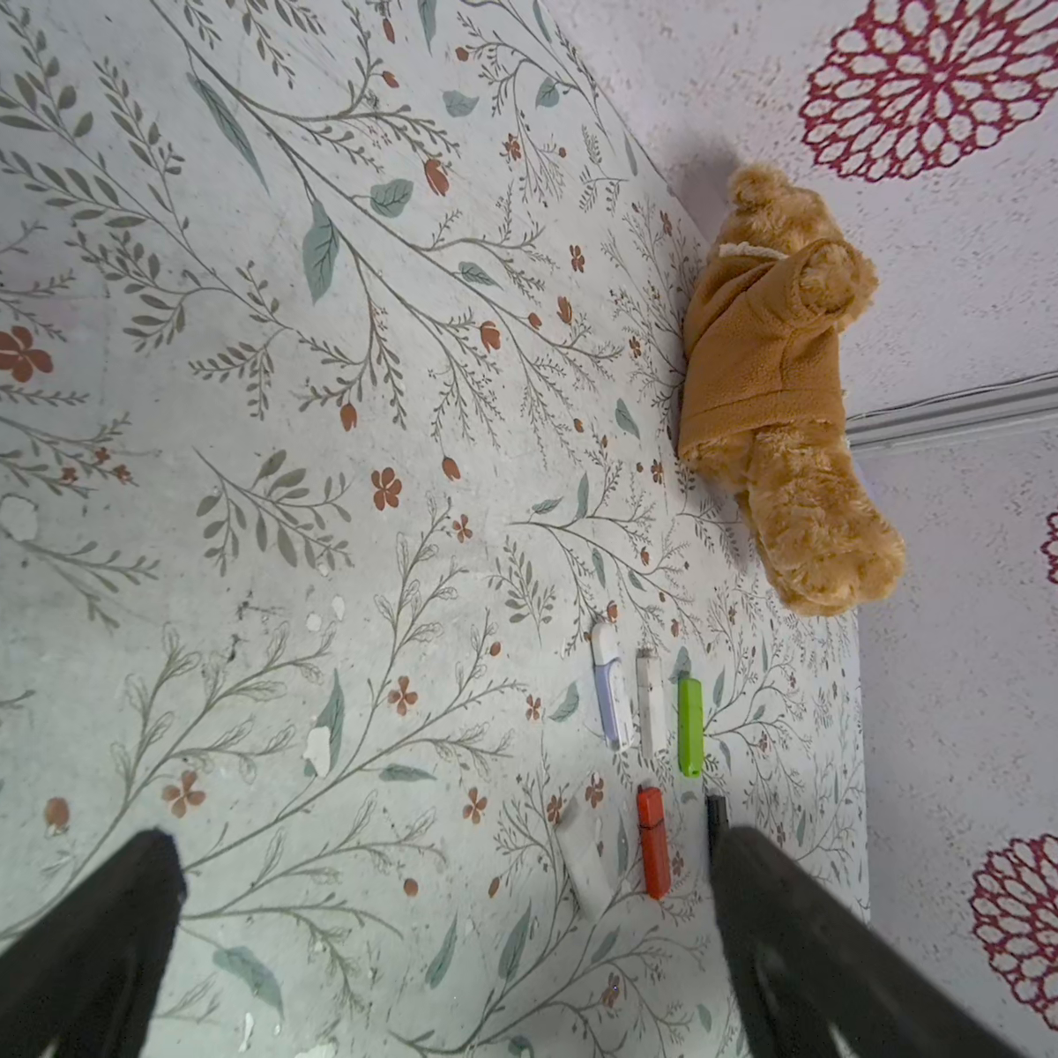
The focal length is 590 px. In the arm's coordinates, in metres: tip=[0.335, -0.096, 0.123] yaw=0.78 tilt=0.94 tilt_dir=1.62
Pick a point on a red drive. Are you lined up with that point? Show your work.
Red drive: pixel (653, 824)
Spot straight below the gripper: (195, 753)
Gap right in the picture ≈ 0.277 m
Gap up in the picture ≈ -0.073 m
Picture right, in the arm's axes = (cos(yaw), sin(yaw)) = (cos(0.78), sin(0.78)) = (0.711, 0.703)
Picture up, in the arm's axes = (-sin(yaw), cos(yaw)) = (-0.703, 0.711)
Move = gap right * picture right + gap up * picture up = 0.277 * (0.711, 0.703) + (-0.073) * (-0.703, 0.711) = (0.248, 0.143) m
New position = tip + move = (0.335, -0.096) + (0.248, 0.143) = (0.583, 0.047) m
Length of the move = sqrt(0.248^2 + 0.143^2) = 0.286 m
Lined up (within 0.02 m)? 0.286 >= 0.02, so no
